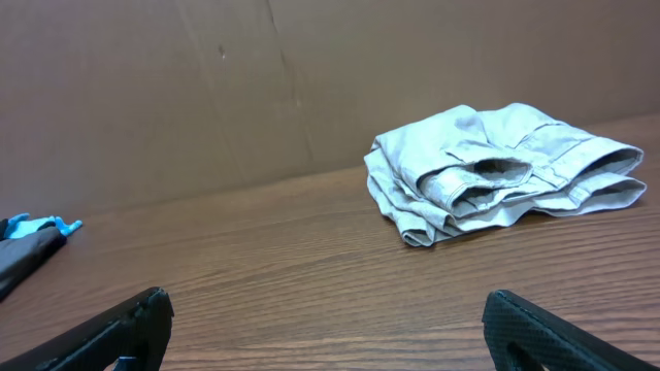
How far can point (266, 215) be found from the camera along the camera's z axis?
1.794 feet

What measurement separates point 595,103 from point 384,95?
37.1cm

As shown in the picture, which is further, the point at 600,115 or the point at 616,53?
the point at 600,115

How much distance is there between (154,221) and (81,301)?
0.662 ft

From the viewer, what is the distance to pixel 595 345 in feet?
0.20

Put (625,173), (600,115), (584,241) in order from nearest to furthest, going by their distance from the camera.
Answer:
(584,241) < (625,173) < (600,115)

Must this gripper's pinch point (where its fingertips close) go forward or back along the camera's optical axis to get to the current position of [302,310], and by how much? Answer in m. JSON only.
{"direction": "forward", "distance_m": 0.249}

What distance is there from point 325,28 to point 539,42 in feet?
1.16

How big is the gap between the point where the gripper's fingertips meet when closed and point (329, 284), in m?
0.28

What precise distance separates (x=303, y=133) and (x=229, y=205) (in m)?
0.19

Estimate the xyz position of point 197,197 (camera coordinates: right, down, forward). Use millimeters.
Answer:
(-265, 27, 684)

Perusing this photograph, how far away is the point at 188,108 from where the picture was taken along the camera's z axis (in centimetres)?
61.5

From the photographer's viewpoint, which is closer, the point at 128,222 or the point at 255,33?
the point at 255,33

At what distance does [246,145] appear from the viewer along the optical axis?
2.116 ft

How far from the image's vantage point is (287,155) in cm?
65.0

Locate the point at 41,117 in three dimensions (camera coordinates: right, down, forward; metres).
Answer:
(-0.547, -0.127, 0.634)

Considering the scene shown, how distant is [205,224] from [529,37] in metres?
0.62

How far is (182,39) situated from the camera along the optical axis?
0.56 meters

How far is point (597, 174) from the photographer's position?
15.00 inches

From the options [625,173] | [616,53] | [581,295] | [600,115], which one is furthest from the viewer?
[600,115]

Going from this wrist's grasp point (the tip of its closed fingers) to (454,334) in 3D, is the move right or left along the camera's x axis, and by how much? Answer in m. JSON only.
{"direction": "right", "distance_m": 0.108}

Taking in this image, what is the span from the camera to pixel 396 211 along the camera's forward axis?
1.387ft

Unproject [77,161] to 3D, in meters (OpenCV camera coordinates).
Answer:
(-0.506, -0.046, 0.673)

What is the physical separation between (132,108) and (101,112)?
0.206 ft

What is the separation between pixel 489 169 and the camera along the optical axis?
438 mm

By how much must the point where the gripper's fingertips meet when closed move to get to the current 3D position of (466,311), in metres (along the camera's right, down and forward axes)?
(0.125, 0.080, 0.203)

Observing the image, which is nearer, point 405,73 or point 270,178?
point 405,73
